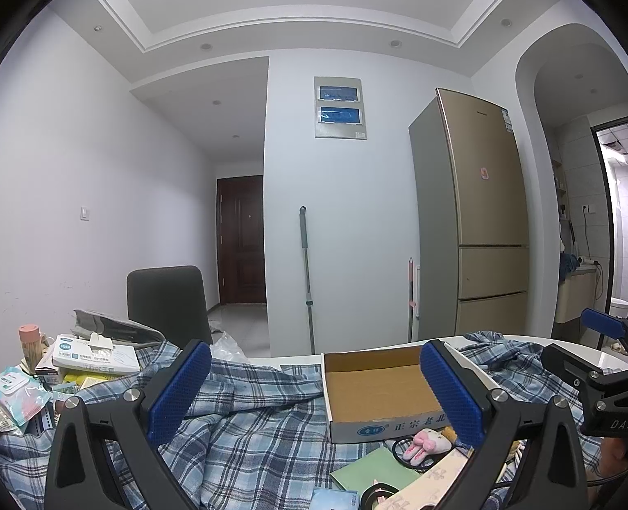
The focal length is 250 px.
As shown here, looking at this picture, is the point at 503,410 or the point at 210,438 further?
the point at 210,438

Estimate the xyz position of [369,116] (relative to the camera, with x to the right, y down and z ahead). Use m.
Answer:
(0.361, -0.924, 1.460)

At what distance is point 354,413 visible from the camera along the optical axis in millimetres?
289

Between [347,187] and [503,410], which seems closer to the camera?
[503,410]

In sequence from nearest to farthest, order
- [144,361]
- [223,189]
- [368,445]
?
[368,445]
[144,361]
[223,189]

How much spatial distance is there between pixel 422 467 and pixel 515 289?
126.8cm

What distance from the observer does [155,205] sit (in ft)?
7.104

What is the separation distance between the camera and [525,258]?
1.004 m

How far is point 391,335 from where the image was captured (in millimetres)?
1487

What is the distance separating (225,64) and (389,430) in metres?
2.250

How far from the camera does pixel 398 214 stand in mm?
1482

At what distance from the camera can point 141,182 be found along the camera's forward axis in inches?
73.94

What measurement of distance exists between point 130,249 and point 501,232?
262.1cm

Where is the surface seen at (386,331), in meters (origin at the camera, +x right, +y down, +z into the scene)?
(0.453, 0.475, 1.485)

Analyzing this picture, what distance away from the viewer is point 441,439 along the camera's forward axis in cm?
19.0

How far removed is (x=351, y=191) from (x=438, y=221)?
1.786 ft

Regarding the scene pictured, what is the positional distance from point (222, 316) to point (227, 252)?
112.7cm

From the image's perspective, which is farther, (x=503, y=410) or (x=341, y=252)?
(x=341, y=252)

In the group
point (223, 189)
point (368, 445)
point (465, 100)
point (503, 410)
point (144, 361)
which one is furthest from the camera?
point (223, 189)

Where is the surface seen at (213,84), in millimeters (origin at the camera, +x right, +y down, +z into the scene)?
(-887, -1526, 1732)

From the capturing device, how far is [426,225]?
1367 millimetres

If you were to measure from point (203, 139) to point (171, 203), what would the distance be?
3.571 ft

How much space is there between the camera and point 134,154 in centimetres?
171.2
